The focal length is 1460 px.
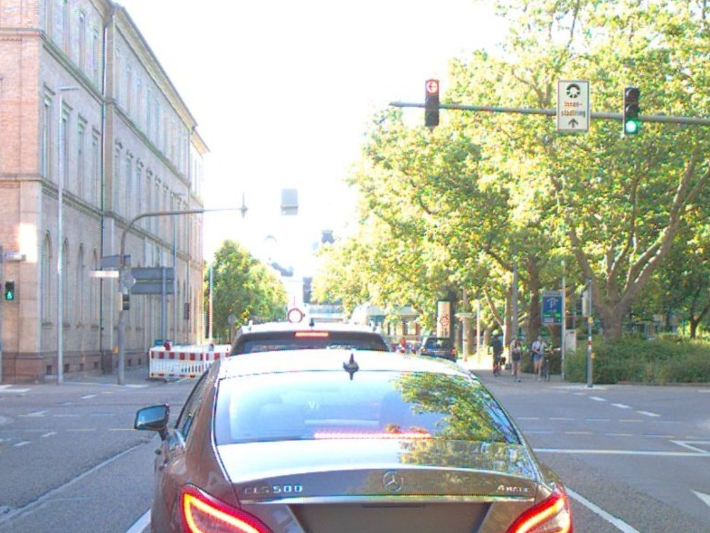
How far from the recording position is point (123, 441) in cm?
2206

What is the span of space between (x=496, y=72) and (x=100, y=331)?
18288 millimetres

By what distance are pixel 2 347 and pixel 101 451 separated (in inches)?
973

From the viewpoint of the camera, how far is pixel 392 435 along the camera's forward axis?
6175 mm

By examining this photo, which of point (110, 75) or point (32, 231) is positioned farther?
point (110, 75)

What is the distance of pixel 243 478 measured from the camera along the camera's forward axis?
5663 mm

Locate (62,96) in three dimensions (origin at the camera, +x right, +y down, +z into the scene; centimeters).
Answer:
(-889, -493, 4477)

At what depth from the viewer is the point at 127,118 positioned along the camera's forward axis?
6074 centimetres

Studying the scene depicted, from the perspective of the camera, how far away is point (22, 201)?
44262 mm

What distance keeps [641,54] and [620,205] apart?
5.67 m

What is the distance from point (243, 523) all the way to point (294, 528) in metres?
0.23

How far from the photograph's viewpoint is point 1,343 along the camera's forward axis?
43.8 m

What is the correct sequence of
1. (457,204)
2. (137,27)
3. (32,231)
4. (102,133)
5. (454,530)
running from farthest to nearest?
(457,204) > (137,27) > (102,133) > (32,231) > (454,530)

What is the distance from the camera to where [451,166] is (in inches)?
2611

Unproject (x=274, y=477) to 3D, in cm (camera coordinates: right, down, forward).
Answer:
(-32, 79, 570)

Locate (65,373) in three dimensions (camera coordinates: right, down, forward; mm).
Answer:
(-8848, 3118, 44565)

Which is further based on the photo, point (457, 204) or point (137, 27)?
point (457, 204)

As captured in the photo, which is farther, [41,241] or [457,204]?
[457,204]

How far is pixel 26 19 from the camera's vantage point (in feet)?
146

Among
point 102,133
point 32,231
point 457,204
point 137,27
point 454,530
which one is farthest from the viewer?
point 457,204

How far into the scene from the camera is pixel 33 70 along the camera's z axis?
4450 centimetres

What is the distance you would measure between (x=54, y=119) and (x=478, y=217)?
79.8ft

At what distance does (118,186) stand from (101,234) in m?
3.77
